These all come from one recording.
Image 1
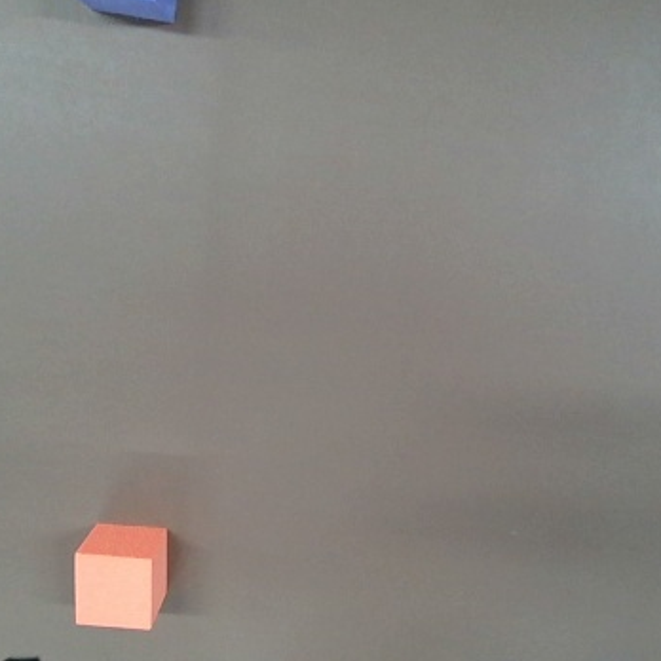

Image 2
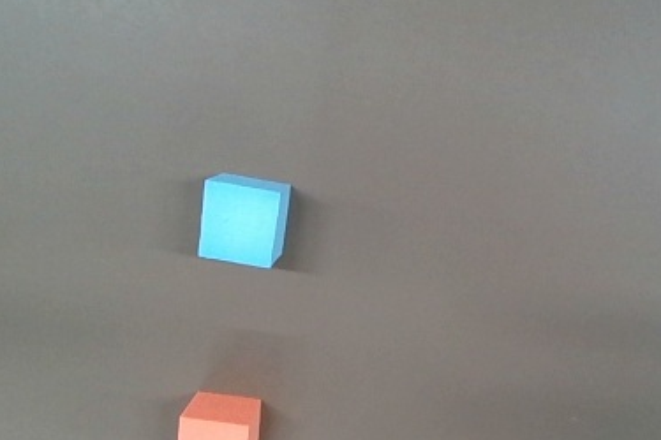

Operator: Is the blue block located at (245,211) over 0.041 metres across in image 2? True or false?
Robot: true
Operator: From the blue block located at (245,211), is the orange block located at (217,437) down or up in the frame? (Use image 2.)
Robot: down
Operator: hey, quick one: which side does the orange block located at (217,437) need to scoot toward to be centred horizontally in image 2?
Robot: right
